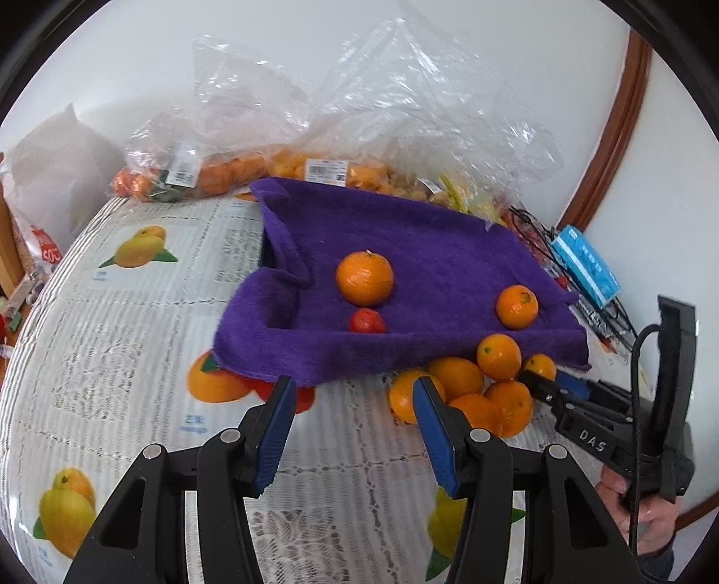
<question>Of the purple towel-lined tray at pixel column 418, row 252 and the fruit-print tablecloth at pixel column 135, row 324, which is a longer way from the camera?</question>
<answer>The purple towel-lined tray</answer>
<question>I'm trying to figure out how much farther back the point at column 200, row 210 is than the small red fruit at pixel column 367, row 320. Any idea, in centimeters? No need to be exact.</question>
<answer>Roughly 8 centimeters</answer>
<question>The blue packet at pixel column 584, row 265: more than 70 centimeters from the lens or not? (Y/N)</question>
<answer>N</answer>
